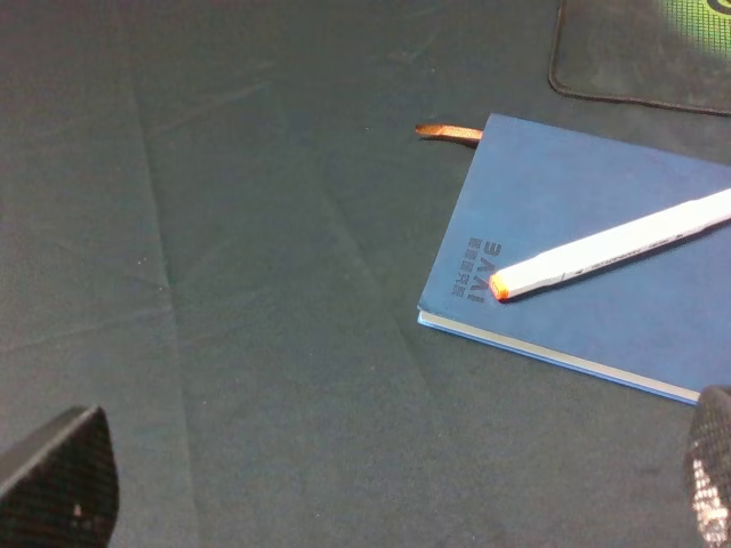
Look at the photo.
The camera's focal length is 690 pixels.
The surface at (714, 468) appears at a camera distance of 98 mm.
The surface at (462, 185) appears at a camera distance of 444 mm.
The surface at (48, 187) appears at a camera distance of 456 mm.
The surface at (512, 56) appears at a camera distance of 509 mm.
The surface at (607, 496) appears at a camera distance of 336 mm.
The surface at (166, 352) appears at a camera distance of 387 mm.
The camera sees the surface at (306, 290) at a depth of 405 mm.
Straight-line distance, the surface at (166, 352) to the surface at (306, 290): 85 mm.
